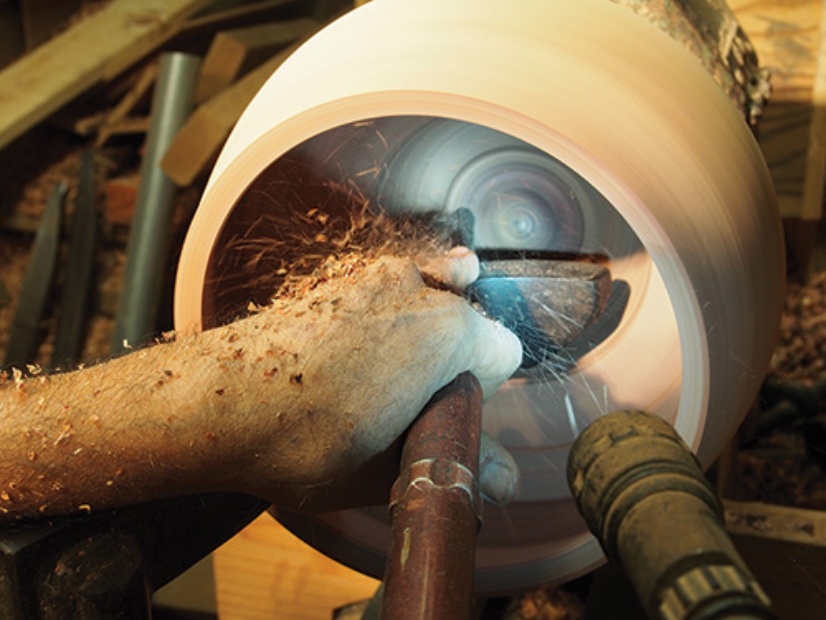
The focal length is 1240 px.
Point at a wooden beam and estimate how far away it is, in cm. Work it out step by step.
Location: (217, 121)
Opposite edges: (167, 176), (309, 20)
Size in pixels = sqrt((309 - 167)**2 + (176 - 20)**2) = 211 px
True size ~ 21.5 cm
Distance = focal length * true size / size in pixels = 1240 * 21.5 / 211 = 126.4 cm
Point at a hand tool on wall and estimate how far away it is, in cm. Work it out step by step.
Location: (78, 270)
Opposite edges: (65, 366), (91, 151)
Size in pixels = sqrt((91 - 65)**2 + (366 - 151)**2) = 217 px
True size ~ 24.6 cm
Distance = focal length * true size / size in pixels = 1240 * 24.6 / 217 = 140.6 cm
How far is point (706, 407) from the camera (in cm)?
80.5
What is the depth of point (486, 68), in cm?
78.0
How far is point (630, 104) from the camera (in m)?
0.783
